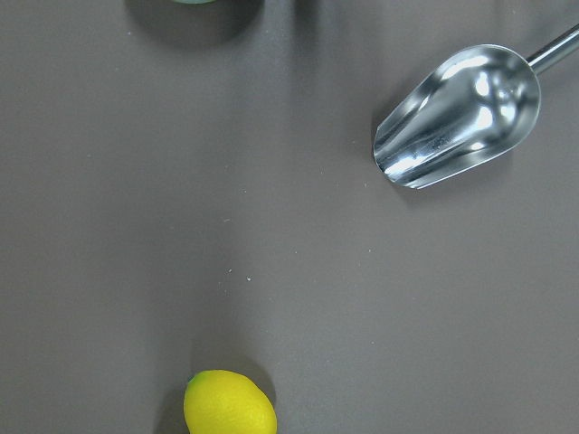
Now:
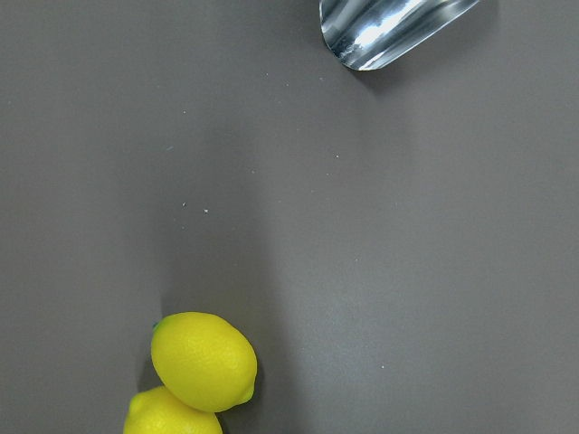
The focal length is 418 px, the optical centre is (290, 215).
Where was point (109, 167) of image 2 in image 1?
[168, 228]
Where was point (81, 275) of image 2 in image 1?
[121, 321]
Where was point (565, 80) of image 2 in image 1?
[555, 219]
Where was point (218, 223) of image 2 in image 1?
[258, 292]
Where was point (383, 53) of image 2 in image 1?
[419, 177]
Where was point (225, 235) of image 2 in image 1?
[262, 303]
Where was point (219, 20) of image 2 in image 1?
[288, 123]
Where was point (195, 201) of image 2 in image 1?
[241, 269]
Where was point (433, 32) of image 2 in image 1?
[463, 169]
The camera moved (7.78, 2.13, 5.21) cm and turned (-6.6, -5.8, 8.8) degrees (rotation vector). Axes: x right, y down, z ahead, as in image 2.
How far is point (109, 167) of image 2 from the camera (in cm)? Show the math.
Match in image 1: (168, 228)
Lens distortion: small
With the camera's turn undone = (168, 228) rotated by (6.6, 5.8, -8.8) degrees = (212, 195)
Disparity in x = 212 - 109 = 103 px
Pixels from centre = 212 - 290 = -78 px
Depth = (focal length · move right - pixels from centre · move ahead) / disparity = (418 · 7.78 - (-78) · 5.21) / 103 = (3252.04 - (-406.38)) / 103 = 3658.42 / 103 = 35.5 cm
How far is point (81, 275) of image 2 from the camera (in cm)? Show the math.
Match in image 1: (121, 321)
Lens distortion: small
With the camera's turn undone = (121, 321) rotated by (6.6, 5.8, -8.8) degrees = (185, 288)
Disparity in x = 185 - 81 = 104 px
Pixels from centre = 185 - 290 = -105 px
Depth = (focal length · move right - pixels from centre · move ahead) / disparity = (418 · 7.78 - (-105) · 5.21) / 104 = (3252.04 - (-547.05)) / 104 = 3799.09 / 104 = 36.5 cm
